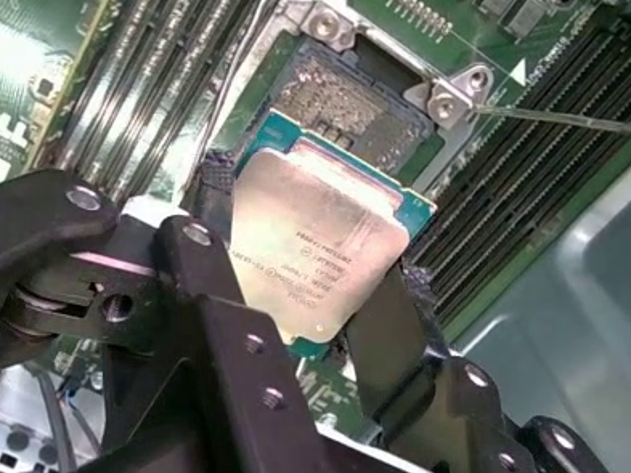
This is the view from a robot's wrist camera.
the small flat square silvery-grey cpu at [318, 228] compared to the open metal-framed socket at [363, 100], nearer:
small flat square silvery-grey cpu
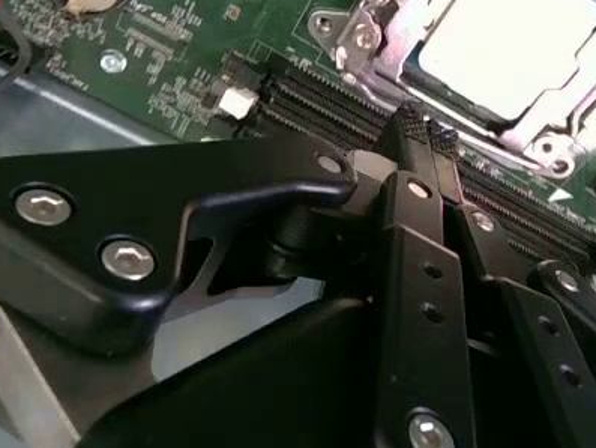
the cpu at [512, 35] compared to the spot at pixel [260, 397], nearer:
spot at pixel [260, 397]
